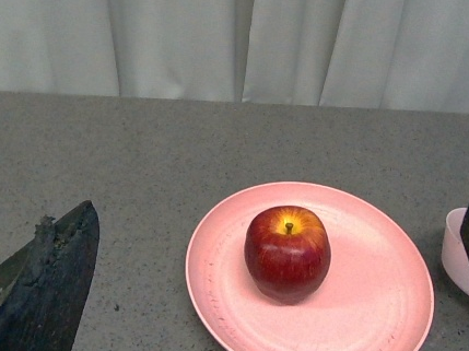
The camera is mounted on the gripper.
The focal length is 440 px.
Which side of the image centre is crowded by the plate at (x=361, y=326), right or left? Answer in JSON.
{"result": "right"}
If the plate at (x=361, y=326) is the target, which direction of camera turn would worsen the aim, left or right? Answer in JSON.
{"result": "left"}
